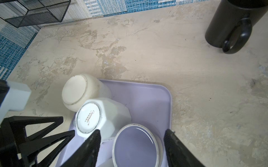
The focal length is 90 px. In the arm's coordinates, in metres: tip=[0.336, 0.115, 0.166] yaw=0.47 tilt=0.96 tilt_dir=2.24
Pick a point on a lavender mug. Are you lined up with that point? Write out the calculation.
Lavender mug: at (134, 146)
Spot straight below the gripper: (142, 134)
Offset right in the image: about -0.013 m
Offset up in the image: about -0.014 m
Image right, in the arm's axes = (cos(yaw), sin(yaw)) = (cos(0.47), sin(0.47)) = (0.892, 0.453)
Image up, in the arm's axes = (-sin(yaw), cos(yaw)) = (-0.453, 0.892)
Move = offset right * image right + offset up * image up = -0.013 * (0.892, 0.453) + (-0.014) * (-0.453, 0.892) = (-0.005, -0.018) m
Goal = tip + move = (0.336, 0.115) + (-0.005, -0.018) = (0.331, 0.097) m
Length of the move = sqrt((-0.005)^2 + (-0.018)^2) = 0.019 m
Lined up (within 0.02 m)? 0.019 < 0.02, so yes
